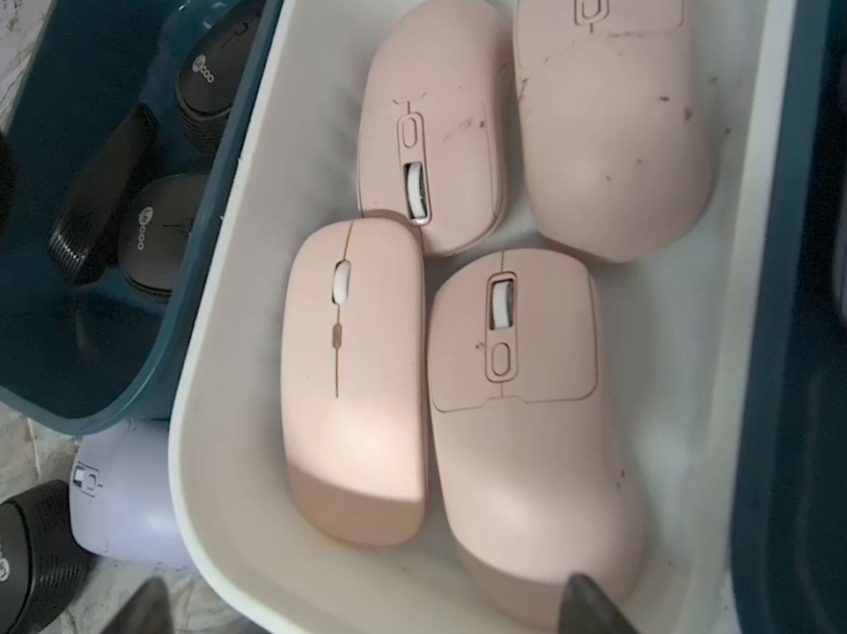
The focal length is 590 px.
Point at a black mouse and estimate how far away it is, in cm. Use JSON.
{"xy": [160, 216], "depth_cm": 28.0}
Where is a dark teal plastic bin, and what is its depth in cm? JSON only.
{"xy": [77, 355], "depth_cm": 32.4}
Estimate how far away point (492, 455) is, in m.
0.17
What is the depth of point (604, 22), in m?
0.19
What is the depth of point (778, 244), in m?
0.13
